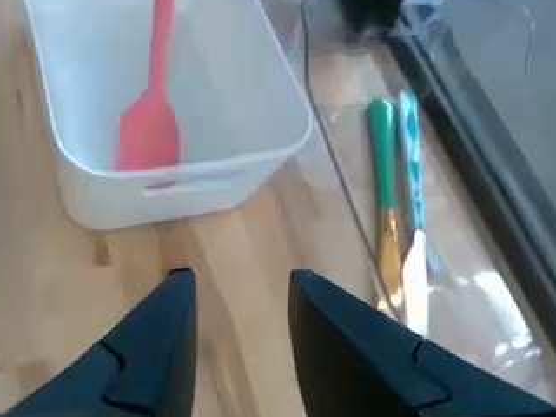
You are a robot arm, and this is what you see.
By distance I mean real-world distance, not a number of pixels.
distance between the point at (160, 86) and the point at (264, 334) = 16.5 centimeters.
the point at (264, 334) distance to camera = 33.5 centimeters.
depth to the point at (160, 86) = 35.0 centimeters.
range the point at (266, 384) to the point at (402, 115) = 22.7 centimeters.
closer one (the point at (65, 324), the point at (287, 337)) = The point at (65, 324).
